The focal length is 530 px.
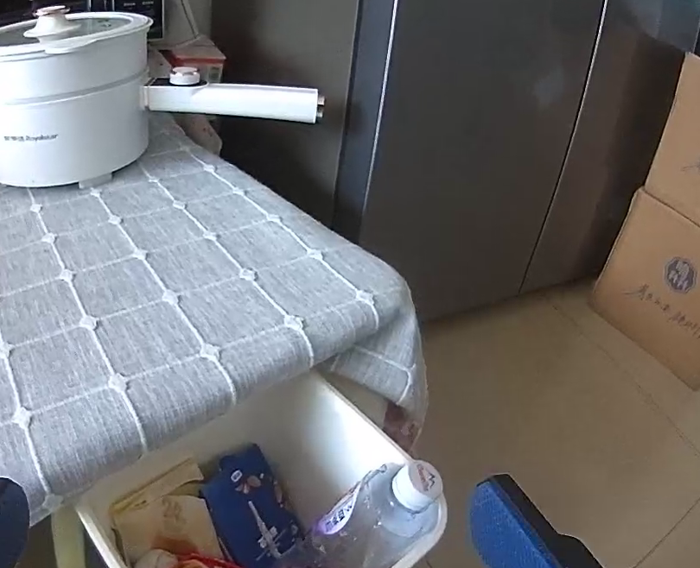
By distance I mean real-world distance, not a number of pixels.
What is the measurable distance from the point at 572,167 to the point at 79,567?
94.1 centimetres

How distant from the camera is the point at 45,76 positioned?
0.444m

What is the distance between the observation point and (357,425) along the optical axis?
1.348 ft

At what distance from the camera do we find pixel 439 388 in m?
0.830

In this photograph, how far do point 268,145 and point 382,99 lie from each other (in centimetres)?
32.5

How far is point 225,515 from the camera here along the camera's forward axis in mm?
443

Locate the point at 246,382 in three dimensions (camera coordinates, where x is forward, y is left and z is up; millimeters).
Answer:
(359, 71, -69)

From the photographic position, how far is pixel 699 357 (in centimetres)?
92.9

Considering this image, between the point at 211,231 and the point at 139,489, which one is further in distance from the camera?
the point at 211,231

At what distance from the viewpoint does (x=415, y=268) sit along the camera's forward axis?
0.796 meters

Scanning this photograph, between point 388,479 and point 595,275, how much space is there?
103.5 centimetres

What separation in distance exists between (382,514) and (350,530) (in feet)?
0.104

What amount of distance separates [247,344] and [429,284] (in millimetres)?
497

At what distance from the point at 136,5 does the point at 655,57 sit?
0.934m

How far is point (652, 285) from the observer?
98.5cm

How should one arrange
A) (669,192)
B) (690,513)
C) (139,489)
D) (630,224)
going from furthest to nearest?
(630,224)
(669,192)
(690,513)
(139,489)

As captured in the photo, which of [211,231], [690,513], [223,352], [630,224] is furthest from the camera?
[630,224]

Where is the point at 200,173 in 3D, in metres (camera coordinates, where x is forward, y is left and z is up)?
(0.604, 0.174, 0.134)

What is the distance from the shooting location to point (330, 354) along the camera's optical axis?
413 mm

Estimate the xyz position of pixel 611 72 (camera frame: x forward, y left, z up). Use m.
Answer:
(0.804, -0.471, 0.370)

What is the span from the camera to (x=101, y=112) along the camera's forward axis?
1.670ft

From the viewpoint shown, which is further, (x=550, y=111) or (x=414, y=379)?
(x=550, y=111)

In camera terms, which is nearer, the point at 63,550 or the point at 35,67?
the point at 63,550
